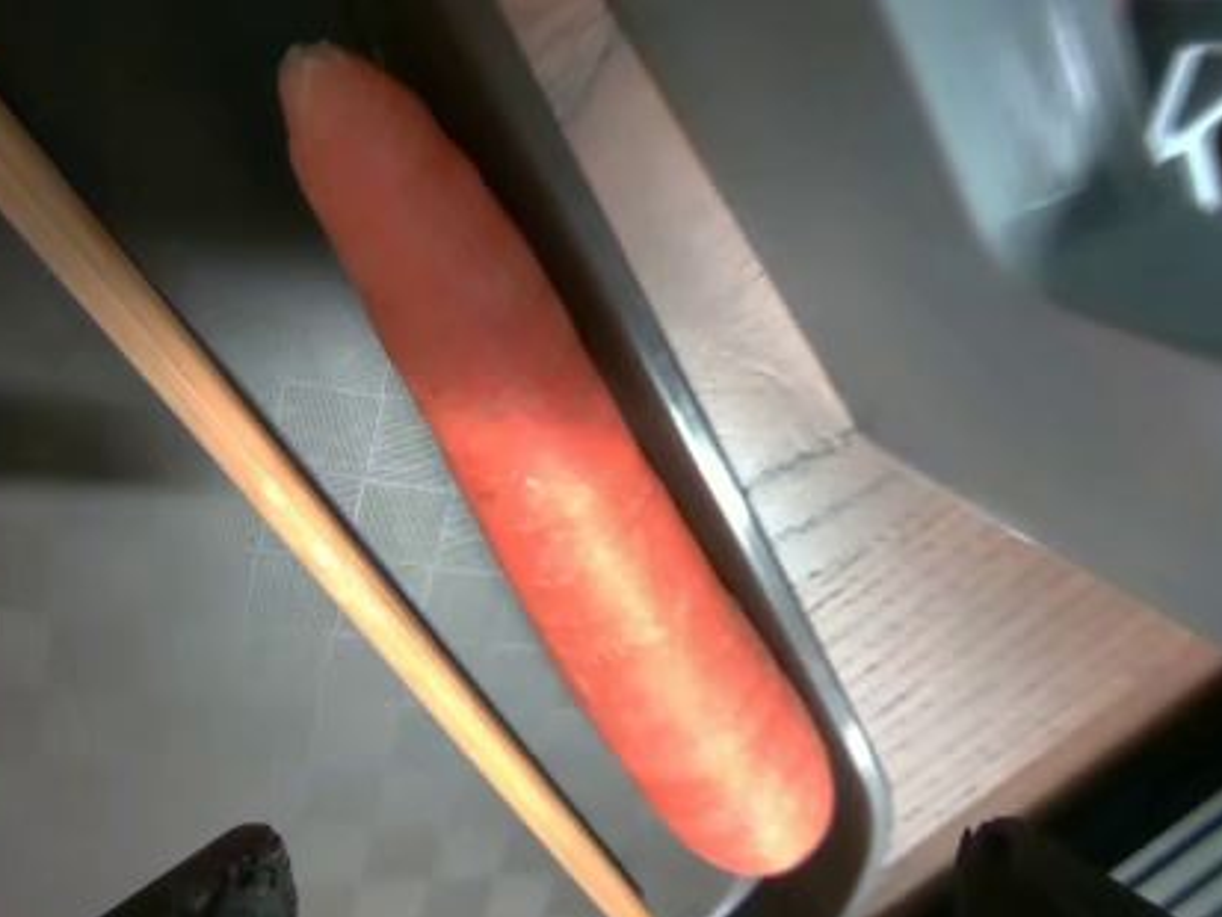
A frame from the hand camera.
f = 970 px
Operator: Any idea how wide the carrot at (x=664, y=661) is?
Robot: 2.2 centimeters
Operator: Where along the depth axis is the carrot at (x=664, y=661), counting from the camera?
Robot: 13.4 centimeters
